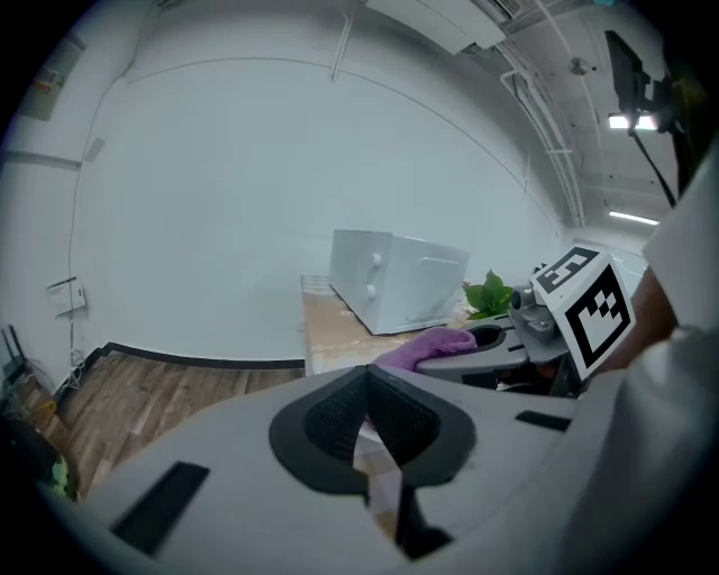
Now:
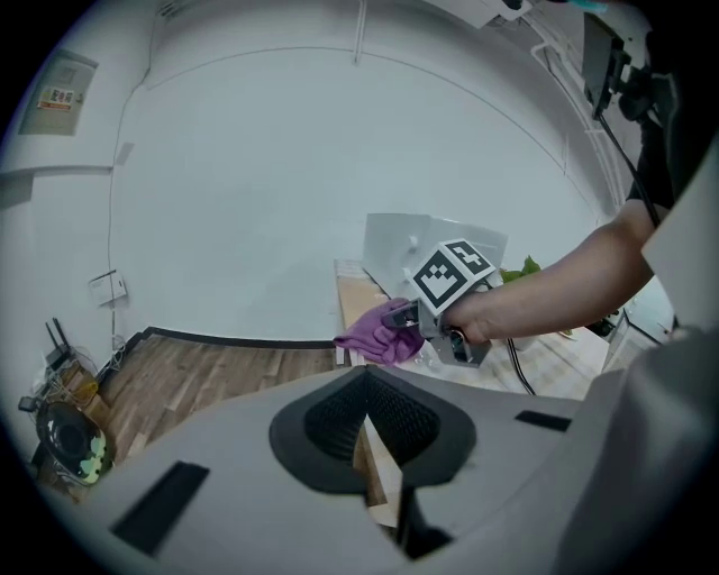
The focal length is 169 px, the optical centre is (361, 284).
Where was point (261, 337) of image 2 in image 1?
[225, 357]
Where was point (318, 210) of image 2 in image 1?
[285, 225]
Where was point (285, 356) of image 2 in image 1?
[252, 377]
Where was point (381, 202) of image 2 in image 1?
[349, 219]
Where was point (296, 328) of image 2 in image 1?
[262, 347]
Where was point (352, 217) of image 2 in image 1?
[319, 232]
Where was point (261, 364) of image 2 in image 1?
[226, 386]
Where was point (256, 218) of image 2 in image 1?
[221, 230]
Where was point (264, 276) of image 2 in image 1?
[228, 292]
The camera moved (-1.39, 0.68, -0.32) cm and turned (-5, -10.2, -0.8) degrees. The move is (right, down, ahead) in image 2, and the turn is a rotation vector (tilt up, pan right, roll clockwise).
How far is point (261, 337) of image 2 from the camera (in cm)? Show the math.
Same point in image 1: (225, 357)
Lens distortion: too large to triangulate
Depth by eye ≈ 116.3 cm
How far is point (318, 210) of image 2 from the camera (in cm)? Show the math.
Same point in image 1: (285, 225)
Lens distortion: small
Corrected for the turn = (285, 225) rotated by (5, 10.2, 0.8) degrees = (318, 211)
Disparity in y = 211 - 210 = 1 px, too small to triangulate
Depth by eye ≈ 92.4 cm
